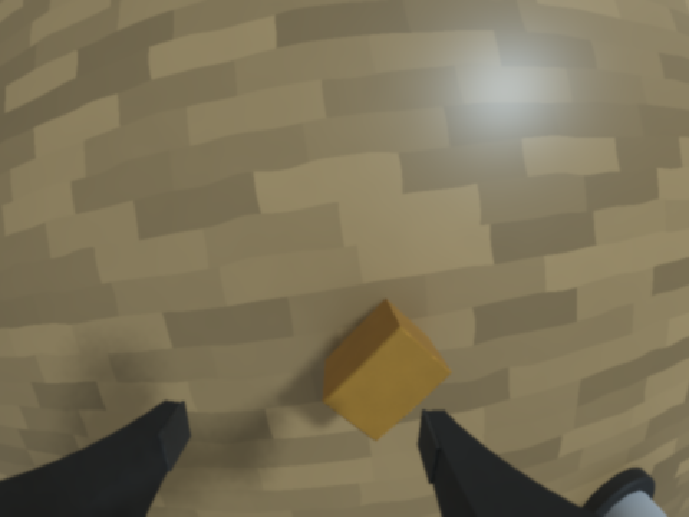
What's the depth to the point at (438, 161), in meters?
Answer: About 0.194 m from the camera.
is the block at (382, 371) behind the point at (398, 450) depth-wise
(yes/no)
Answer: no
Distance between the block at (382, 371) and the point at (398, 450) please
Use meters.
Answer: About 0.099 m, straight-line.
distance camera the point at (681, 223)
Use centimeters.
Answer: The point at (681, 223) sits about 20.2 cm away.
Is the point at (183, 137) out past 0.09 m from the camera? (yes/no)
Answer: yes
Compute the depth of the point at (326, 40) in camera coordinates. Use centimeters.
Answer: The depth is 18.3 cm.
